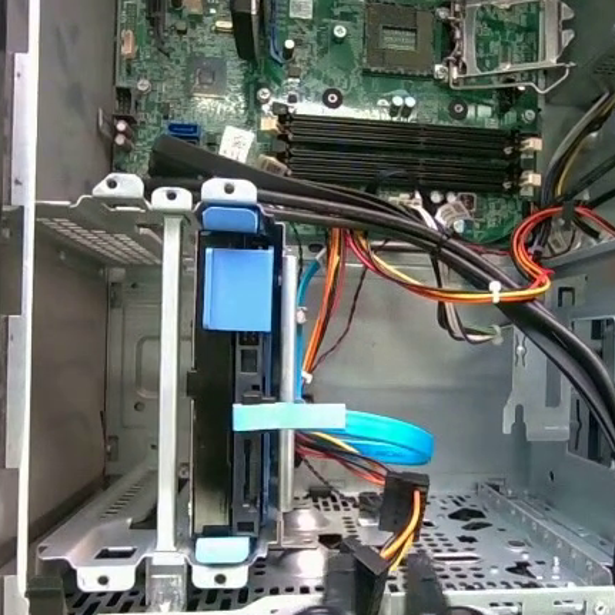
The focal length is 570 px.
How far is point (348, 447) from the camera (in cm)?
22.7
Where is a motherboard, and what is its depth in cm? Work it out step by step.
Pixel: (327, 92)
Opposite edges: (117, 54), (530, 137)
Size in pixels = sqrt((530 - 117)^2 + (137 - 54)^2) = 421 px
True size ≈ 23.8 cm
Depth = focal length * true size / size in pixels = 570 * 23.8 / 421 = 32.2 cm
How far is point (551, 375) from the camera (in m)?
0.298
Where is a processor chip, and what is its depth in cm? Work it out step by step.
Pixel: (397, 29)
Opposite edges: (364, 39), (433, 39)
Size in pixels = 433 - 364 = 69 px
True size ≈ 4.1 cm
Depth = focal length * true size / size in pixels = 570 * 4.1 / 69 = 33.9 cm
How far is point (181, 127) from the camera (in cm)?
31.0
